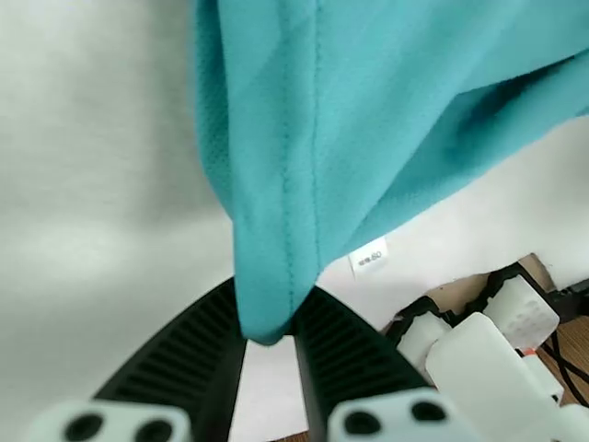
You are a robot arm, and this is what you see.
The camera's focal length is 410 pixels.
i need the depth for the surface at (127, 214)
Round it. 14cm.
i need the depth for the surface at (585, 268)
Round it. 26cm.
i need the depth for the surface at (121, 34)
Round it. 11cm.
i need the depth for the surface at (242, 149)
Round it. 10cm.
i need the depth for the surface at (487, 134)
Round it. 15cm.
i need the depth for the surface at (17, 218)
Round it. 13cm.
